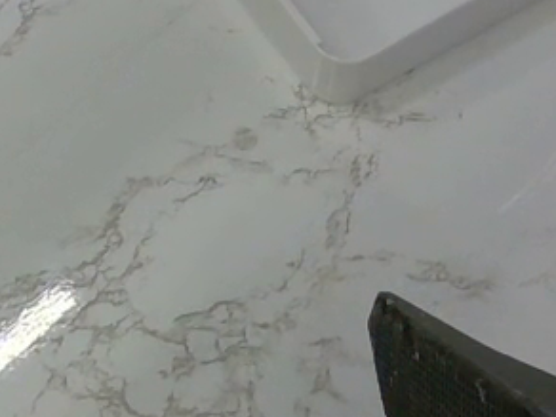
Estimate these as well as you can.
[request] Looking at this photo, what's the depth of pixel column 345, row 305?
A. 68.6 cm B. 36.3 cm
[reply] B
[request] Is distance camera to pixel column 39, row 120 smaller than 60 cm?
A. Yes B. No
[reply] A
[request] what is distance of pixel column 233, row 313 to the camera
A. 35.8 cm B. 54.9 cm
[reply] A
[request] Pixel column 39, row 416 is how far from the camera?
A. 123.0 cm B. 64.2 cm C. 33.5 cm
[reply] C
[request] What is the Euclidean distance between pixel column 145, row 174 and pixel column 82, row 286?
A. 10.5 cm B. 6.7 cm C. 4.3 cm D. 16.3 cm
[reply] B
